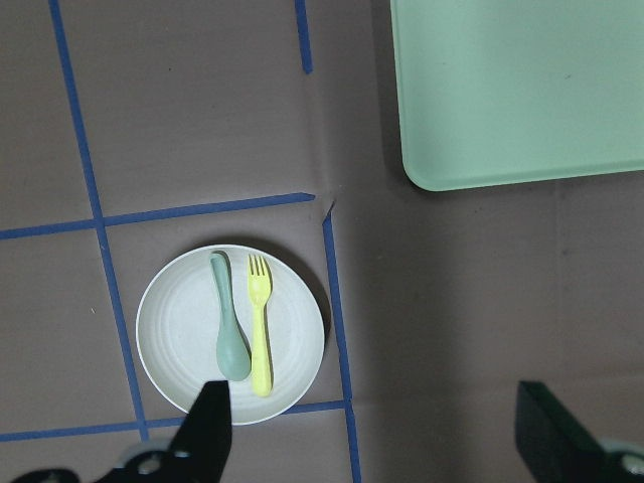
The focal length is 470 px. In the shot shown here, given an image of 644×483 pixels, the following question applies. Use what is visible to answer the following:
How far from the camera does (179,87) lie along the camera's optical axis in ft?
1.54

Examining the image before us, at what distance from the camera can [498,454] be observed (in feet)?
1.80

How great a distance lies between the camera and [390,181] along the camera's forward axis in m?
0.49

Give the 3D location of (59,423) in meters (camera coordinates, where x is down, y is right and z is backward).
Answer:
(0.213, -0.318, -0.550)

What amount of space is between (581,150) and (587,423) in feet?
1.02

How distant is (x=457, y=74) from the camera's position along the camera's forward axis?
18.21 inches

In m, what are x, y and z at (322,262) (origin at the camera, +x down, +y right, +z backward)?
(0.022, -0.008, -0.507)

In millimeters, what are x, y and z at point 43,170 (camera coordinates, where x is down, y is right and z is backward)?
(-74, -298, -488)

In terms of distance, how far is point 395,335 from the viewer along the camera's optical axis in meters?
0.52

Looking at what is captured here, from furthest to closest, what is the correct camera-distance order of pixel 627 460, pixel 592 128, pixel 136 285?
1. pixel 136 285
2. pixel 592 128
3. pixel 627 460

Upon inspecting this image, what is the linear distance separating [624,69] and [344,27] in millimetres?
277

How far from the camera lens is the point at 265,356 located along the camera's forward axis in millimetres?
514

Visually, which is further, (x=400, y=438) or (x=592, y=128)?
(x=400, y=438)

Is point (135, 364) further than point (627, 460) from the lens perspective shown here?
Yes

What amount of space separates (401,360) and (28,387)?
431 millimetres

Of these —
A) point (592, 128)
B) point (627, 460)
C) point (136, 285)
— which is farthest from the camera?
point (136, 285)

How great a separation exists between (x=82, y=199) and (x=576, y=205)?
0.52 metres

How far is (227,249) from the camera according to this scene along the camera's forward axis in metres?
0.50

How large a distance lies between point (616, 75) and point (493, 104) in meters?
0.12

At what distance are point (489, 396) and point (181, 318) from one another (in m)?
0.36

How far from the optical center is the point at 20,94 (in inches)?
18.58

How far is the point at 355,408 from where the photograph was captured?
541 millimetres

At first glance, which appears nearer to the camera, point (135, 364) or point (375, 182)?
point (375, 182)
